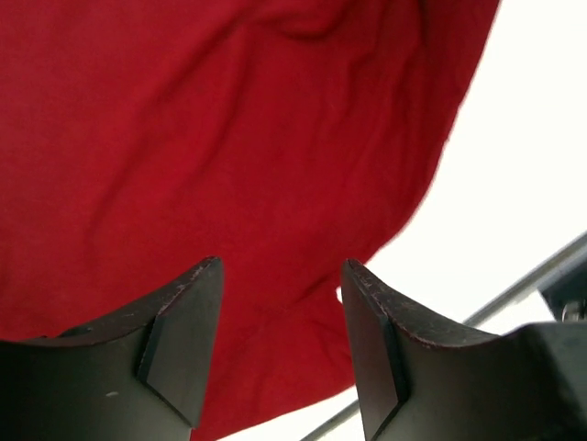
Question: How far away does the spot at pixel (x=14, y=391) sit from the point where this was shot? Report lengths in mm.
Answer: 46 mm.

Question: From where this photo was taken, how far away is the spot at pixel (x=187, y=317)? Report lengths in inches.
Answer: 4.1 in.

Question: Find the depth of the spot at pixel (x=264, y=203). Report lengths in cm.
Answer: 28.9 cm.

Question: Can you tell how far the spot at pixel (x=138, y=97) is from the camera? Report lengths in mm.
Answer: 277 mm.

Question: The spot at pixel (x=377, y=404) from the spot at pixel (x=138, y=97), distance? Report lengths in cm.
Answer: 27.7 cm.

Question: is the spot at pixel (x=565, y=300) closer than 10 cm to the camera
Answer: Nope.

